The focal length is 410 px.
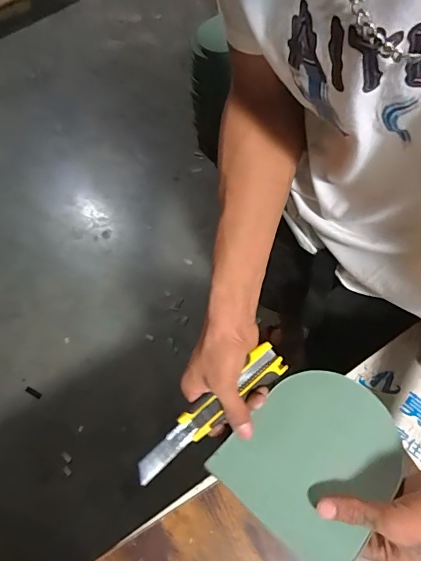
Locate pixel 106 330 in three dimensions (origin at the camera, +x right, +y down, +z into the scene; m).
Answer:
(-0.368, 0.175, 1.460)

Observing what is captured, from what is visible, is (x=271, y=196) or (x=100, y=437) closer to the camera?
(x=271, y=196)

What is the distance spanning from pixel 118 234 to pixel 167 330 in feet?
1.59

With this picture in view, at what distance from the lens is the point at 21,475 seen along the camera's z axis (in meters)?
1.24

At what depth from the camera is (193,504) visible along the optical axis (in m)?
0.46

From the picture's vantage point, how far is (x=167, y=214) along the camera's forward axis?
1686mm

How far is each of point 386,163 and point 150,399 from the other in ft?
4.07

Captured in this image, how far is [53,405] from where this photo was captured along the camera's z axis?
1340mm

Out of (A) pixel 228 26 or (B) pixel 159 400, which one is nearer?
(A) pixel 228 26

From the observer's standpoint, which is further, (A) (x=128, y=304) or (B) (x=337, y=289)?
(A) (x=128, y=304)

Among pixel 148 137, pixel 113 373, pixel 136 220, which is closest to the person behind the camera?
pixel 113 373

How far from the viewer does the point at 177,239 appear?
1.60 m

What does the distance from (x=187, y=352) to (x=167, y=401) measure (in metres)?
0.18

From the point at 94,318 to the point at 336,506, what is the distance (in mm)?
1238

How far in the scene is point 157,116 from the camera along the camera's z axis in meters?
2.08

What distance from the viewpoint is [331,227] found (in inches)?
18.01

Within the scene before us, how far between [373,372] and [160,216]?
1.31m

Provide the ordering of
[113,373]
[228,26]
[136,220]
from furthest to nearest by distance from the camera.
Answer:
[136,220] > [113,373] > [228,26]

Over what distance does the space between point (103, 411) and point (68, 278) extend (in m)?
0.54

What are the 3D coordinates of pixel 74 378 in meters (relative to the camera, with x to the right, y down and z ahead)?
(-0.458, 0.330, 1.386)

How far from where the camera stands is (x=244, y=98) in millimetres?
407

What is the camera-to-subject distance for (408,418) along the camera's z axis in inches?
19.68

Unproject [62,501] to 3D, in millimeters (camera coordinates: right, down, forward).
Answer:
(-444, 664, 1238)
